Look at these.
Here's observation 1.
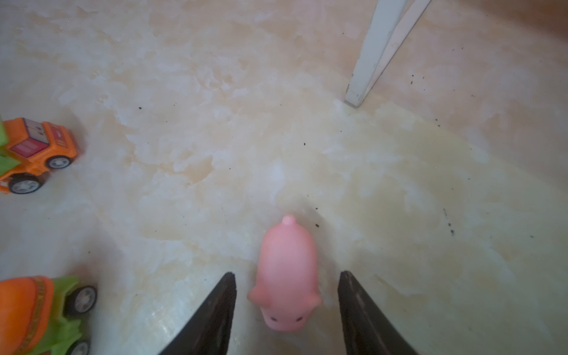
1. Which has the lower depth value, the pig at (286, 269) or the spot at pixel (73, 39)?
The pig at (286, 269)
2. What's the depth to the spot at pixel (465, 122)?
14.0 centimeters
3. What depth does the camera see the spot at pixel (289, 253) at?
9.0 centimeters
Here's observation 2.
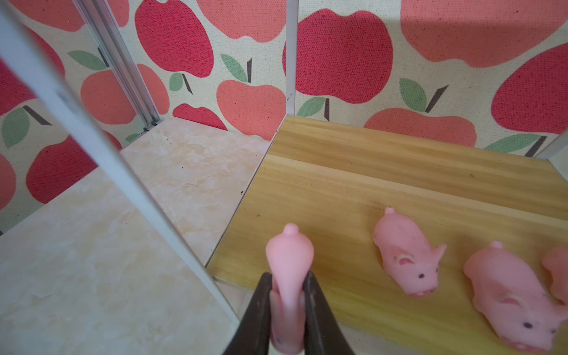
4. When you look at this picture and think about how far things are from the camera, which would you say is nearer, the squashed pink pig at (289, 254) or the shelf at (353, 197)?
The squashed pink pig
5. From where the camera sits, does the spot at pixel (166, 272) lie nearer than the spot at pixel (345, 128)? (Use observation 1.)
Yes
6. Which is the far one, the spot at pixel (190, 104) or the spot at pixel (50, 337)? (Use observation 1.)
The spot at pixel (190, 104)
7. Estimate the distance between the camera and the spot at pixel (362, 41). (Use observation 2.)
31.3 centimeters
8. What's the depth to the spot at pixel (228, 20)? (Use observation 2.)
35.9 centimeters
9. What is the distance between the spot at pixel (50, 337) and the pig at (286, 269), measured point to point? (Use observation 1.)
11.3 centimeters
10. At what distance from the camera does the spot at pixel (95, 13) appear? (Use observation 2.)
41.0 centimeters
